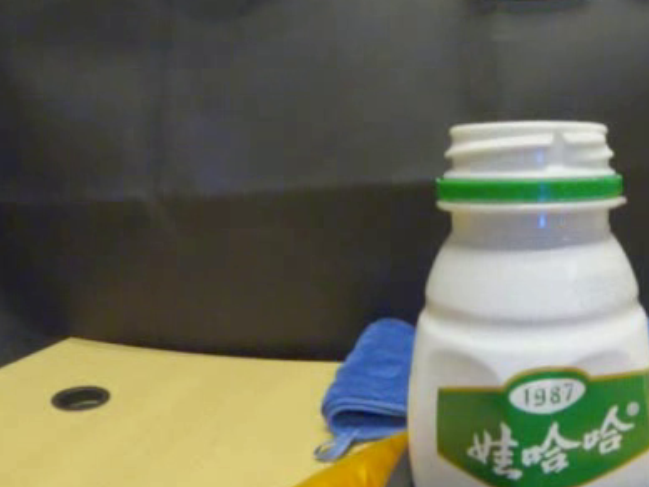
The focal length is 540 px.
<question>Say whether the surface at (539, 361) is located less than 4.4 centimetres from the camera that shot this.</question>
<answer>no</answer>
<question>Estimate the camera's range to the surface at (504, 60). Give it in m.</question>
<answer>0.403 metres</answer>
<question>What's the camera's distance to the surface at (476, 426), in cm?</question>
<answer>9.4 centimetres</answer>
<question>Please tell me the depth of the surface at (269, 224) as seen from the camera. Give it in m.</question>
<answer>0.469 metres</answer>
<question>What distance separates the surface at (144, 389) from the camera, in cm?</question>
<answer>45.3 centimetres</answer>
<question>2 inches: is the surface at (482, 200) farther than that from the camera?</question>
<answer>yes</answer>
